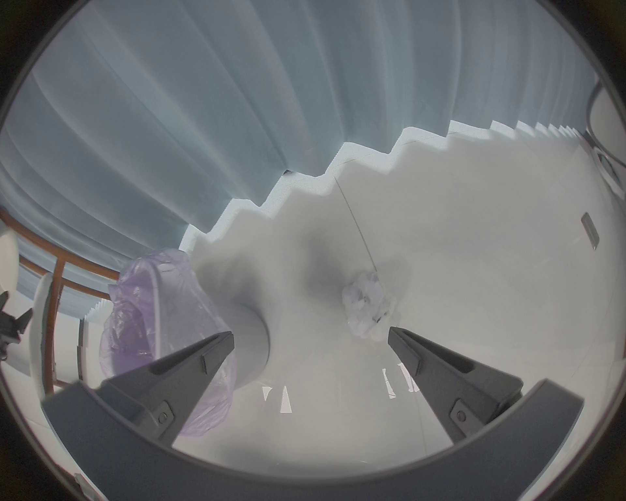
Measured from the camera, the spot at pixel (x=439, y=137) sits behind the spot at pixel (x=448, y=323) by 143 mm.
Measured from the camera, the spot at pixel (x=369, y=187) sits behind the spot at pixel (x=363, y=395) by 170 mm.
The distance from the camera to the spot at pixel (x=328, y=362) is 274 mm.
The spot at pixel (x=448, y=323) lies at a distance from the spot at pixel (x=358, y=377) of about 186 mm.
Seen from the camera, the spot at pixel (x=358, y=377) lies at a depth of 248 mm.
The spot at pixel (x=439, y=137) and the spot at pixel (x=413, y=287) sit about 467 mm from each other.
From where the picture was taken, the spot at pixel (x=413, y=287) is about 281 mm away.
